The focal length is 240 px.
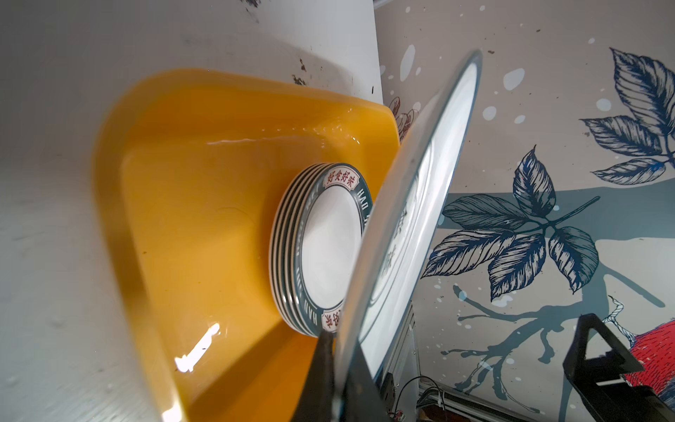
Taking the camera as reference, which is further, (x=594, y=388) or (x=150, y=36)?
(x=594, y=388)

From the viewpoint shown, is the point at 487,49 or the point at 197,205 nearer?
the point at 197,205

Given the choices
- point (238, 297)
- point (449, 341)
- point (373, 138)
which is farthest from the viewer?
point (449, 341)

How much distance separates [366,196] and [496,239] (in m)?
0.384

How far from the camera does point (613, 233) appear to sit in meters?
0.416

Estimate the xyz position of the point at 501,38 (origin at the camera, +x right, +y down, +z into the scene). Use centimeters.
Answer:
(30.0, -28.4, 42.8)

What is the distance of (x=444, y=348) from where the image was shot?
685 millimetres

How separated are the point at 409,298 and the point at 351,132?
237 mm

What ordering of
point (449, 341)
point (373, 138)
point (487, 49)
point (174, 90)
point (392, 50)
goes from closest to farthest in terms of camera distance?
point (174, 90), point (373, 138), point (487, 49), point (392, 50), point (449, 341)

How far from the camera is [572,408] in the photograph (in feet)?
1.784

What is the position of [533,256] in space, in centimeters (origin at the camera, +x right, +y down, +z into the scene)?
(41.0, 9.7, 49.1)

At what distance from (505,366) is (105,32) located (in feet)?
2.842

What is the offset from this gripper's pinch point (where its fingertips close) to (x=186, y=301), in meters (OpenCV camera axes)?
(-0.106, 0.013, 0.072)

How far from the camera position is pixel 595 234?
0.430 m

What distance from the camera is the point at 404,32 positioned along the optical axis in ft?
1.672

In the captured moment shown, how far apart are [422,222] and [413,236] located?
0.51 inches

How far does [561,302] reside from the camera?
1.603 feet

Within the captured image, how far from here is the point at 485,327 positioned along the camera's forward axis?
59.4cm

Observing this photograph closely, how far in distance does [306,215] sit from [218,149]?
0.278ft

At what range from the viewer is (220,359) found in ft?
0.620

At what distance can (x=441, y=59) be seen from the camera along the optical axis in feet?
1.592

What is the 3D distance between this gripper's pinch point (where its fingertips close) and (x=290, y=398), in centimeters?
16.4

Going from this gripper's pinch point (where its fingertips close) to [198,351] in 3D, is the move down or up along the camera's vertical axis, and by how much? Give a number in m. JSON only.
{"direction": "down", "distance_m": 0.049}

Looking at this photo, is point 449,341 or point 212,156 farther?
point 449,341

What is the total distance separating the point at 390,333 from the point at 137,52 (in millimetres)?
237

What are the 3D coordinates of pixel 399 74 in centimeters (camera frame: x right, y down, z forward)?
(14.3, -28.0, 53.7)

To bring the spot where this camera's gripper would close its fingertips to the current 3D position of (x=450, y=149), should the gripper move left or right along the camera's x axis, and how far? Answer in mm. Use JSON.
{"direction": "right", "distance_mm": 76}
